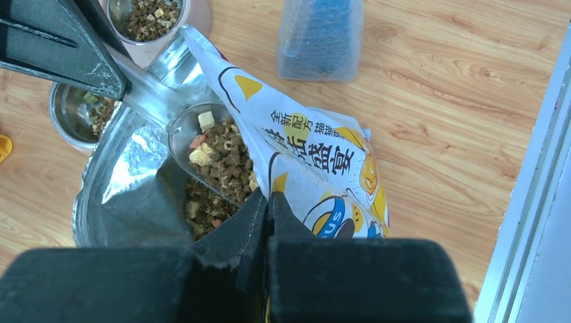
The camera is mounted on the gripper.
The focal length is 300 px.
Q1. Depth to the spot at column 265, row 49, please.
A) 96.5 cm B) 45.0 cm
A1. B

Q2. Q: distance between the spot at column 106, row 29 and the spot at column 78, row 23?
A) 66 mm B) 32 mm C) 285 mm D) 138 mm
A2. B

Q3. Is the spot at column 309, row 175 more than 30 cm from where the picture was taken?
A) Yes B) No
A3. B

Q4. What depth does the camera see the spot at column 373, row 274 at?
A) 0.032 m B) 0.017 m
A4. A

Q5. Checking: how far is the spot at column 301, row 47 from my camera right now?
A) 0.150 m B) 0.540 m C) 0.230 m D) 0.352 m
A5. D

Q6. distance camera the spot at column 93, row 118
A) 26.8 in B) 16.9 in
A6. B

